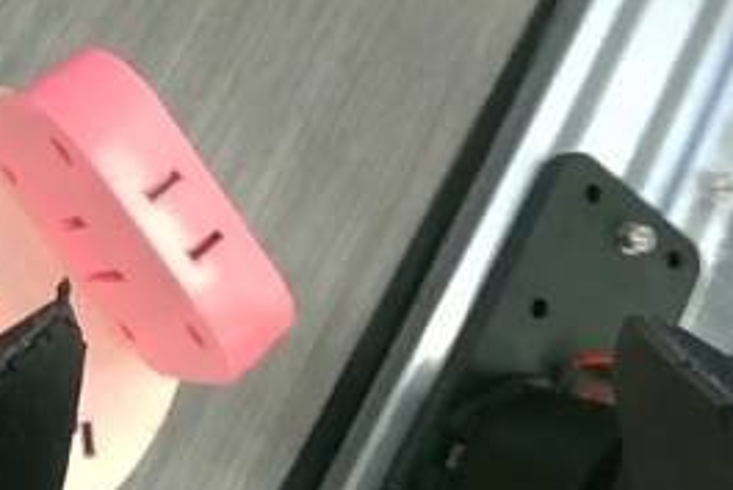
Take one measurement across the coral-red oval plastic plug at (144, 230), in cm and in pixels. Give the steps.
True size ≈ 6.2 cm
Edges: (40, 78), (241, 373)
Apparent size = sqrt((241 - 40)^2 + (373 - 78)^2) = 357 px
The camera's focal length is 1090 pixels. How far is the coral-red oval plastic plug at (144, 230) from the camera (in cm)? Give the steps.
Distance = focal length * true size / apparent size = 1090 * 6.2 / 357 = 18.9 cm
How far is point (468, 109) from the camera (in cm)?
32.3
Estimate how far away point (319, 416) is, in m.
0.299
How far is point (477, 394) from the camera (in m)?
0.309
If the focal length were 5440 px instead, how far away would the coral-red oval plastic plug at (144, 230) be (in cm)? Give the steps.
Distance = focal length * true size / apparent size = 5440 * 6.2 / 357 = 94.5 cm
